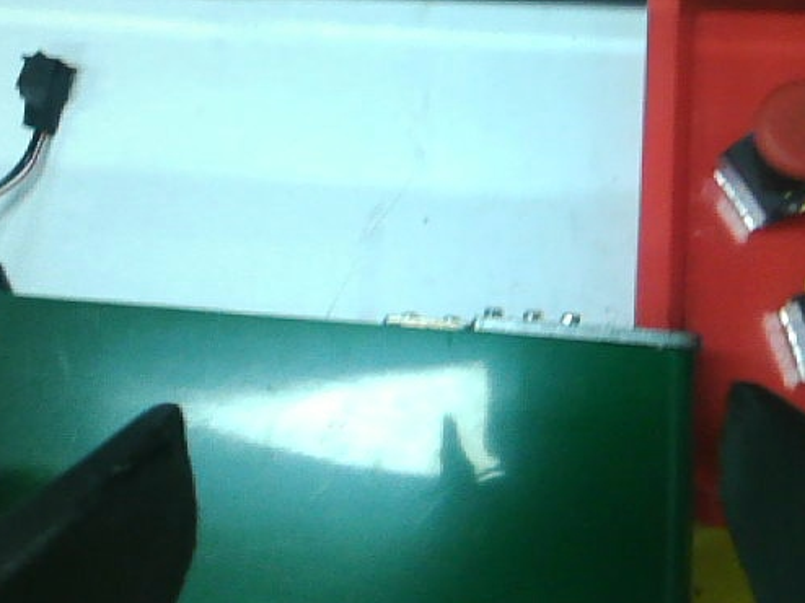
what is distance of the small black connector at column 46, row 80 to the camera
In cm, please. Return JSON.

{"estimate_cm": 40.1}

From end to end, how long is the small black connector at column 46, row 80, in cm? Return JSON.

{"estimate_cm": 3.6}

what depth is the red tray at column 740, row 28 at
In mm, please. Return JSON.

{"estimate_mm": 377}

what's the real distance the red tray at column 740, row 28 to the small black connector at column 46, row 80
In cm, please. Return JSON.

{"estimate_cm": 33.9}

